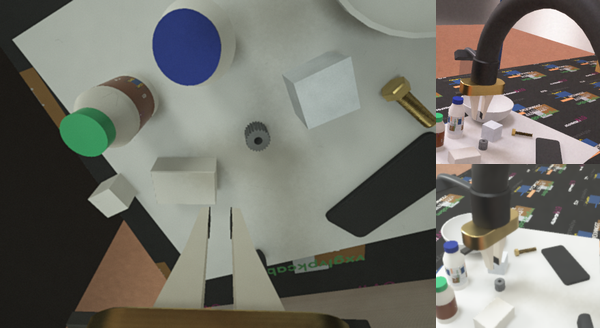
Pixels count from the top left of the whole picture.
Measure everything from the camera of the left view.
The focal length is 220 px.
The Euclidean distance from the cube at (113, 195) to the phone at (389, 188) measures 0.323 m.
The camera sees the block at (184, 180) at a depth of 0.237 m.
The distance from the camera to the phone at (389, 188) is 0.263 m.
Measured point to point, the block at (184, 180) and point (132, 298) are 1.898 m apart.
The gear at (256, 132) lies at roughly 0.215 m from the camera.
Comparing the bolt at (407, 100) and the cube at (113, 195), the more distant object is the cube.
